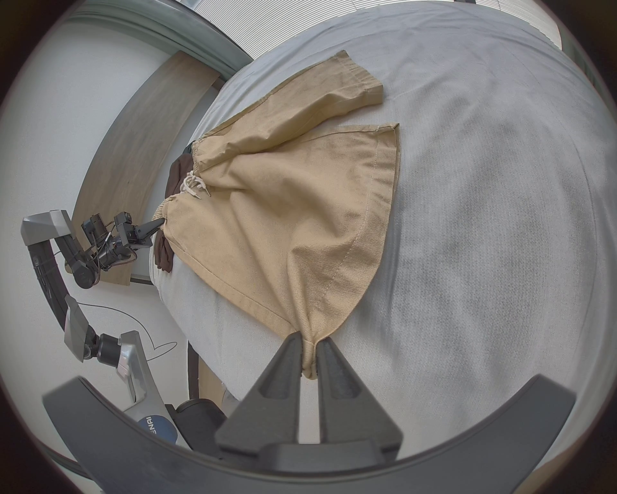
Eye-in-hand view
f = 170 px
Measure the straight-line distance from the spot at pixel (x=210, y=183) to the spot at pixel (x=437, y=309). (Unit: cm) Round it. Leave out the unit. 35
In this picture, how far from the camera is the spot at pixel (x=368, y=157) in cm? Round it. Leave out the unit. 15
distance camera the spot at pixel (x=437, y=309)
(Unit: cm) Round it. Leave out the unit. 10
How much depth separates the spot at pixel (x=350, y=233) from the spot at pixel (x=190, y=233) in cm? Round it. Leave out the unit. 11
Identify whichever of the spot at pixel (x=366, y=115) and the spot at pixel (x=402, y=209) lies farther from the camera. spot at pixel (x=366, y=115)
distance from the spot at pixel (x=190, y=233) to the spot at pixel (x=402, y=209) in cm? Round it. Leave out the unit. 29
